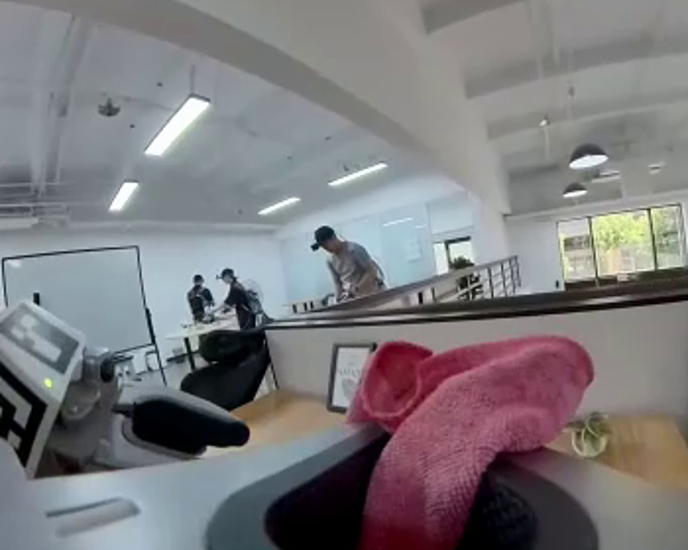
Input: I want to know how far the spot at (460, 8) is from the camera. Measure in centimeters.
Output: The depth is 229.3 centimeters.
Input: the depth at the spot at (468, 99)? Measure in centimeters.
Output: Around 367.3 centimeters.
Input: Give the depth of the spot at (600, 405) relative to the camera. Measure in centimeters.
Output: Depth: 44.7 centimeters.
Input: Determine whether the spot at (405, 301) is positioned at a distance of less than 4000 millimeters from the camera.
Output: yes
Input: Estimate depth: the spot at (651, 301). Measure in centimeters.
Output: About 38.6 centimeters from the camera.
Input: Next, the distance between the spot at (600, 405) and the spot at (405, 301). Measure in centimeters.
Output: My estimate is 164.0 centimeters.
